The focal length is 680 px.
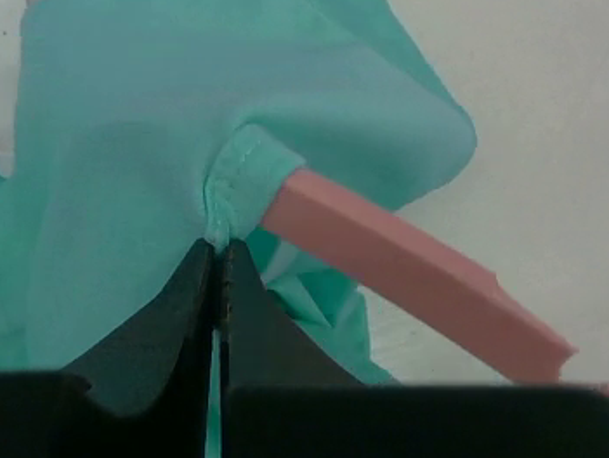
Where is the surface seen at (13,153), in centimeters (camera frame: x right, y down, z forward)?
(-13.3, -3.4, 29.7)

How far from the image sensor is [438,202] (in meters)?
0.377

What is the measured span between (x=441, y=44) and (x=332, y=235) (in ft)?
0.887

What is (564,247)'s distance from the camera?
1.302 ft

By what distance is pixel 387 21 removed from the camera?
36.6 centimetres

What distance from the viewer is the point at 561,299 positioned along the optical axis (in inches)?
15.53

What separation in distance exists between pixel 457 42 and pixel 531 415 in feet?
1.224

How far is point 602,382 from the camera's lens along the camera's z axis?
40.0 centimetres

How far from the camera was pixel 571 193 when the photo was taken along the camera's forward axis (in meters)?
0.399

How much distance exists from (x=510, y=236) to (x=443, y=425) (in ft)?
1.204

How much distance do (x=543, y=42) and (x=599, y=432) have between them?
0.401 m

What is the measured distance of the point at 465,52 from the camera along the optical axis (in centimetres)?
38.6

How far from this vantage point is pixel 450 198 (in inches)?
14.92

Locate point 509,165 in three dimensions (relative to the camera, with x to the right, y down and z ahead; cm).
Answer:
(11.5, -3.6, 39.0)

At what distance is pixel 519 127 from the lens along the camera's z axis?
39.2 cm

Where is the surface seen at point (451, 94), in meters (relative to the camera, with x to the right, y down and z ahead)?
(0.082, -0.076, 0.382)
